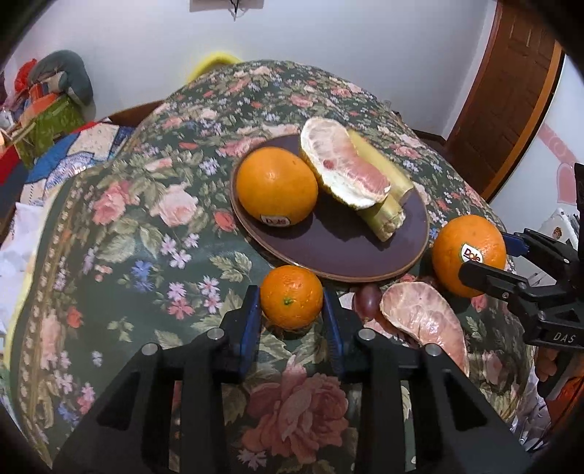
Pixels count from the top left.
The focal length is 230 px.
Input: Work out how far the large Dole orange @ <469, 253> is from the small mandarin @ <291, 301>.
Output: approx. 12.8 cm
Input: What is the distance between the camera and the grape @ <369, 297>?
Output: approx. 13.9 cm
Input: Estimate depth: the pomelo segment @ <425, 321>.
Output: approx. 12.1 cm
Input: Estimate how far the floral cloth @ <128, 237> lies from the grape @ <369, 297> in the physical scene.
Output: approx. 18.1 cm
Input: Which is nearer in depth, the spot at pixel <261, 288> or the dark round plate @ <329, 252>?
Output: the spot at pixel <261, 288>
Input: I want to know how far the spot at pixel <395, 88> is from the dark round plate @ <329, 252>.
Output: approx. 183.3 cm
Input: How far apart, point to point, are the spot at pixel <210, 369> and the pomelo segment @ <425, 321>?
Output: approx. 13.0 cm
